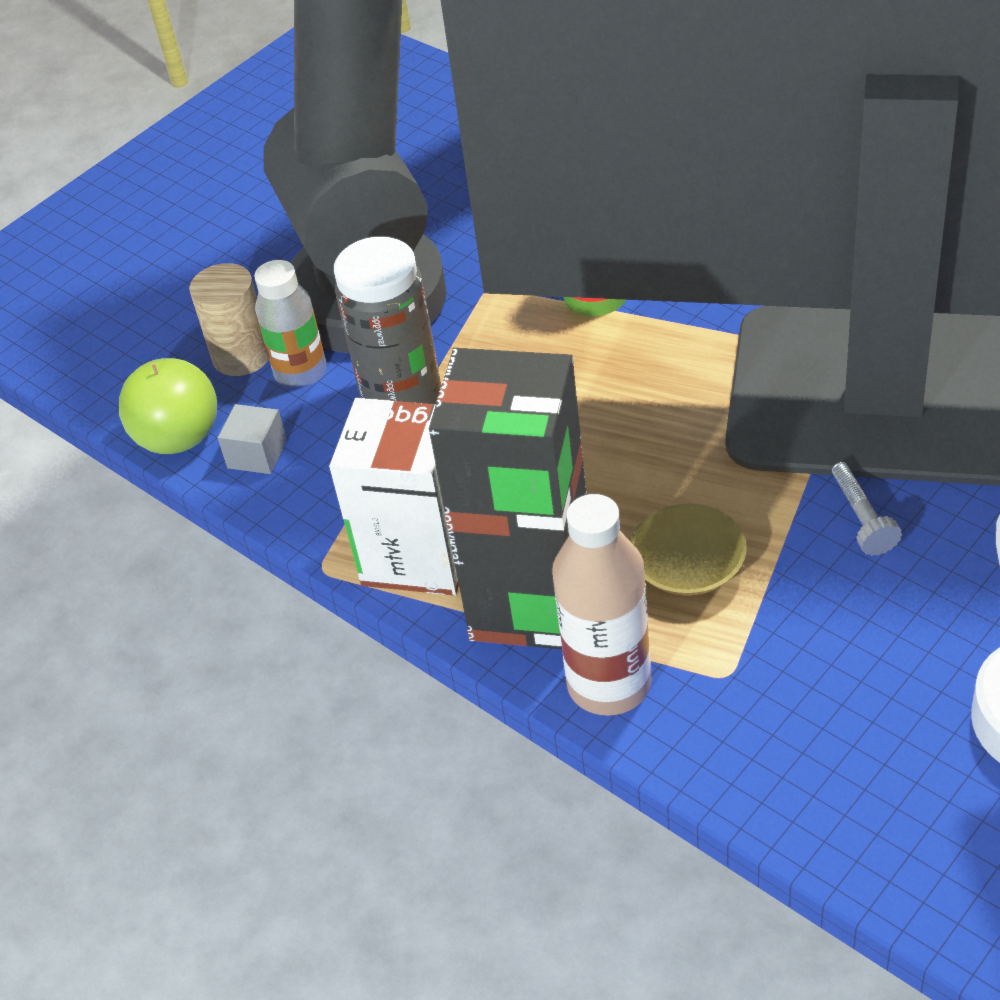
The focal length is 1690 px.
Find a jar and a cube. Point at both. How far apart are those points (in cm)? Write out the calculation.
Jar: at (387, 321), depth ≈ 119.5 cm
Cube: at (252, 439), depth ≈ 122.9 cm
Offset across the image ≈ 13.0 cm
Depth offset = 122.9 - 119.5 = 3.4 cm
Total distance = sqrt(offset across the image^2 + depth offset^2) = sqrt(13.0^2 + 3.4^2) = 13.4 cm
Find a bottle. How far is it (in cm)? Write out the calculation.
Location: (288, 326)
Edges: (272, 261), (303, 386)
Span in pixels = sqrt((303 - 272)^2 + (386 - 261)^2) = 129 px
True span ≈ 10.3 cm
Distance = focal length * true span / span in pixels = 1690 * 10.3 / 129 = 134.9 cm
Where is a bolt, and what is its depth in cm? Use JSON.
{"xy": [874, 526], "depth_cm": 112.4}
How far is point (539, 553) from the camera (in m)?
1.04
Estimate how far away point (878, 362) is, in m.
1.18
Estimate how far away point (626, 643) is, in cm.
102.7
